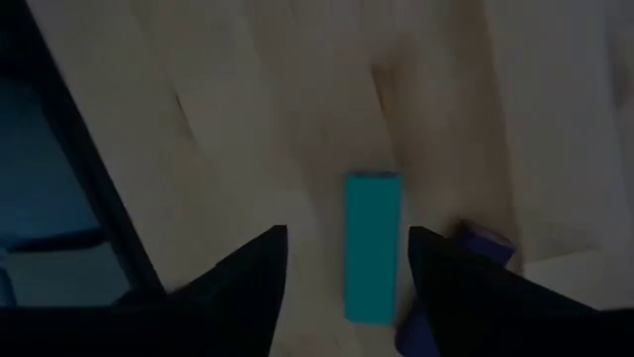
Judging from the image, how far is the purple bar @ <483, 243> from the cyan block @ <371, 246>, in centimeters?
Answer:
Approx. 4.9 centimetres
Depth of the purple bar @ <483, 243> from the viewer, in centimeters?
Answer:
Approx. 14.3 centimetres
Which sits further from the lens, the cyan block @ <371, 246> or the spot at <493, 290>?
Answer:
The cyan block @ <371, 246>
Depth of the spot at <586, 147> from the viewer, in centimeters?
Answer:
Approx. 13.7 centimetres
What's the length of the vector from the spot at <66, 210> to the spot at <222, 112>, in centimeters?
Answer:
Approx. 12.0 centimetres
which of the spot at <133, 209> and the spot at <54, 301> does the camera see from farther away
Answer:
The spot at <54, 301>
